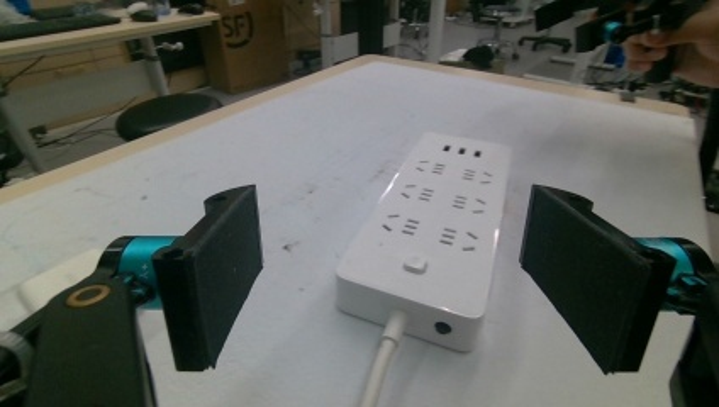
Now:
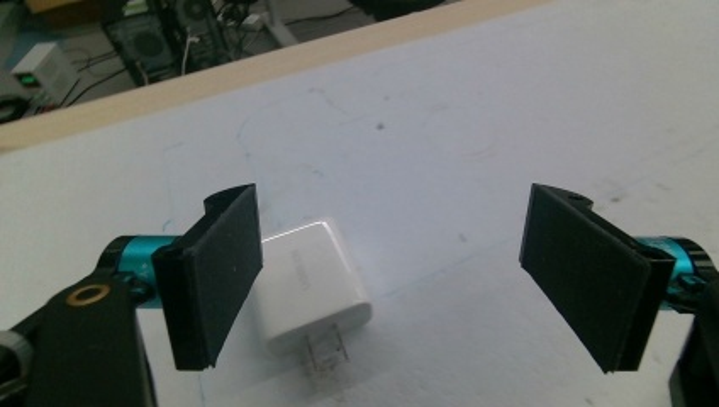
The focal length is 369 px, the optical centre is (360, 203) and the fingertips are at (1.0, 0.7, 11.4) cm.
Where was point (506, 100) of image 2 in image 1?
[239, 161]
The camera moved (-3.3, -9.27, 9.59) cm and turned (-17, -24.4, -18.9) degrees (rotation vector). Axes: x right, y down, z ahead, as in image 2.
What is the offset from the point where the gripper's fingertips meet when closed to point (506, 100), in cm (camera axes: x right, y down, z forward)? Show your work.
Same point in image 1: (239, 161)
Lens distortion: small
Corrected for the turn = (239, 161) rotated by (17, 24.4, 18.9) degrees = (435, 33)
Parallax in x = 435 - 506 = -71 px
Pixels from centre = 435 - 360 = 75 px
Depth = (focal length * move right - pixels from centre * move ahead) / parallax = (369 * (-3.3) - 75 * 9.59) / (-71) = (-1217.7 - 719.25) / (-71) = -1936.95 / (-71) = 27.3 cm
Right of the camera = (x - centre x) * depth / focal length = (506 - 360) * 27.3 / 369 = 10.8 cm
Down from the camera = (y - centre y) * depth / focal length = (100 - 203) * 27.3 / 369 = -7.6 cm
Offset = (right, down, depth) - fingertips = (10.8, -7.6, 27.3) - (1.0, 0.7, 11.4) = (9.8, -8.3, 15.9) cm
Between the fingers? no
